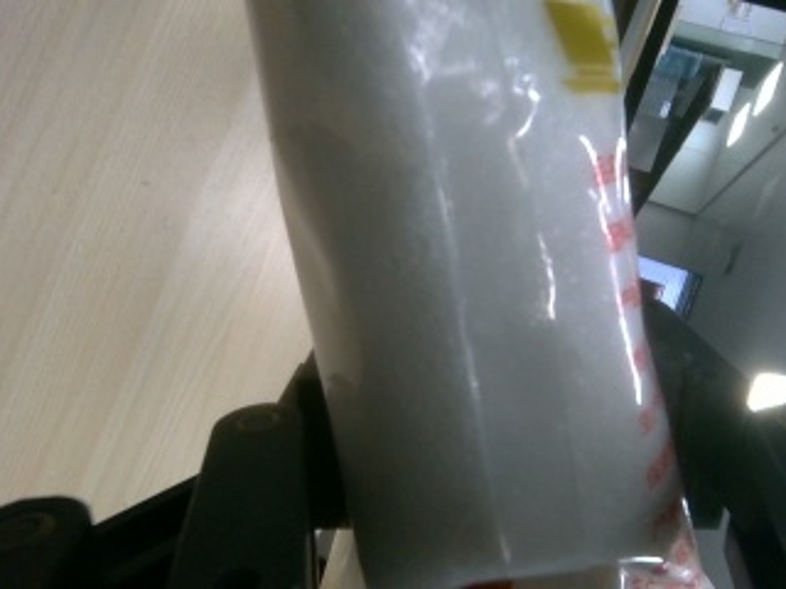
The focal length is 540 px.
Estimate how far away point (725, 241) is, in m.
4.066
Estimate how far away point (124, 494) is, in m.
0.267
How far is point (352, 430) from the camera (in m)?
0.073
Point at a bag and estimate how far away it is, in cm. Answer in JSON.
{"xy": [467, 283], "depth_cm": 6.8}
